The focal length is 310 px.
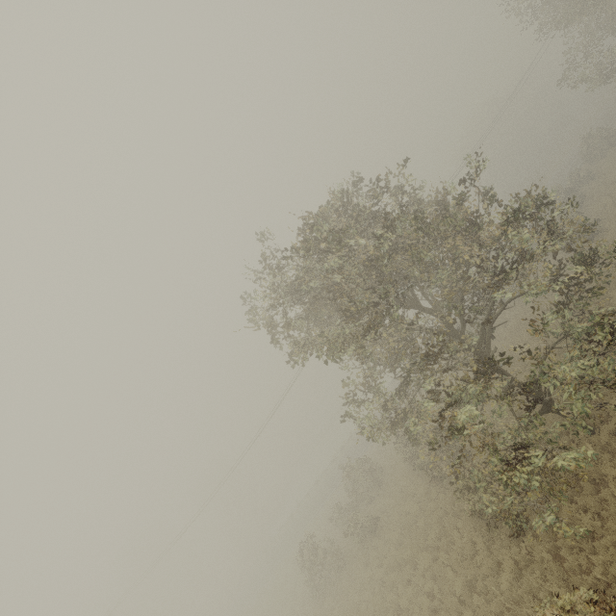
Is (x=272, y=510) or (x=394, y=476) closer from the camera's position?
(x=394, y=476)

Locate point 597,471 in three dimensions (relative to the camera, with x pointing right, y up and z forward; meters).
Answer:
(9.84, -5.55, 10.48)

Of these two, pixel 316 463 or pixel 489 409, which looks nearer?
pixel 489 409

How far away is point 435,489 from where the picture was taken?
1770 cm

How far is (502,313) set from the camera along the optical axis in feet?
88.2

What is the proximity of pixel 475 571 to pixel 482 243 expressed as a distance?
12.7 metres

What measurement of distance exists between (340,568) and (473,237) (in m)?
23.6

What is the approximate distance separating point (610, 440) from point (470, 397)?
557cm

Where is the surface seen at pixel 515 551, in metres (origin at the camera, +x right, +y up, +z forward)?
(7.52, -8.82, 11.17)

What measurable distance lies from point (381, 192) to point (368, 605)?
20671mm

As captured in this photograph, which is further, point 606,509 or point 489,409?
point 489,409

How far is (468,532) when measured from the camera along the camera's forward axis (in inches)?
543

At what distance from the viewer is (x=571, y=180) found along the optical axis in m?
29.5

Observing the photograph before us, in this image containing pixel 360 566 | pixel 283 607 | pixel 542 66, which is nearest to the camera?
pixel 360 566

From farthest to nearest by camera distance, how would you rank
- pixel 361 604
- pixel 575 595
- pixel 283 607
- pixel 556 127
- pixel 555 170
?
pixel 556 127 > pixel 555 170 > pixel 283 607 > pixel 361 604 > pixel 575 595
